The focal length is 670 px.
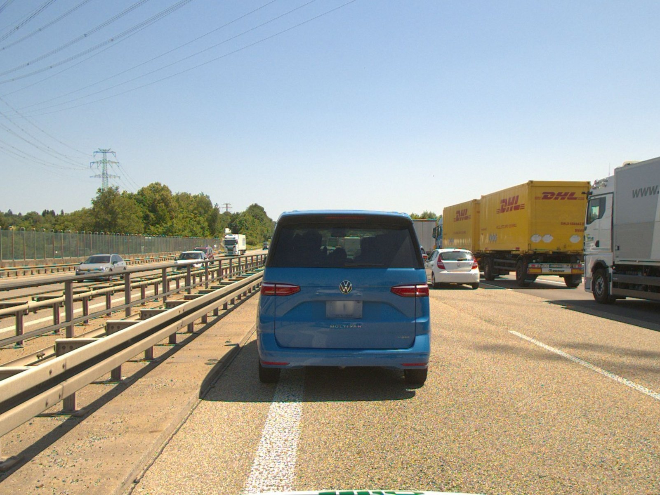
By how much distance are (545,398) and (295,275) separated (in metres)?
2.81

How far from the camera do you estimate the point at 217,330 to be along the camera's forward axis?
37.2ft

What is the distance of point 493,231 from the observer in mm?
31164

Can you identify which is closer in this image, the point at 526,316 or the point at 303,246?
the point at 303,246

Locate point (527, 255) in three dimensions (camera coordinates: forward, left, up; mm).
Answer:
(27018, -8030, -310)

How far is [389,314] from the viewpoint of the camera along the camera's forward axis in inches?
269

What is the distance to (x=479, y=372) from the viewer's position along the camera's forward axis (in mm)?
8127

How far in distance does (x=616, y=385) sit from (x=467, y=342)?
343cm

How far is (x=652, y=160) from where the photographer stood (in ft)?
53.4

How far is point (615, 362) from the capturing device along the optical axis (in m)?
8.99

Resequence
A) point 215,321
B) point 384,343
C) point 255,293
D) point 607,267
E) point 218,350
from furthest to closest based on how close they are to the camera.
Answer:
point 255,293
point 607,267
point 215,321
point 218,350
point 384,343

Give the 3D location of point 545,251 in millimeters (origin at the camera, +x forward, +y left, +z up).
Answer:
(26370, -8547, -140)

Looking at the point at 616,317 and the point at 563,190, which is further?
the point at 563,190

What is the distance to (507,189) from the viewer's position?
2895 centimetres

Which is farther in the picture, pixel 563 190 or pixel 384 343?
pixel 563 190

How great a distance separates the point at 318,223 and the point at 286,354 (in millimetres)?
1318

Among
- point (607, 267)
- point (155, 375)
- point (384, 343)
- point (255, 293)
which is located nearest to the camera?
point (384, 343)

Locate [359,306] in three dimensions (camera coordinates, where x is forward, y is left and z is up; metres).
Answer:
(6.90, -0.31, -0.58)

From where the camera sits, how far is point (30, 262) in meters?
54.6

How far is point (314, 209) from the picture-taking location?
7.46m

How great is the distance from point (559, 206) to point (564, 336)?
1582 cm

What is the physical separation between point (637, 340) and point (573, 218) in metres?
16.0

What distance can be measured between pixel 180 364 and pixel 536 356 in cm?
491
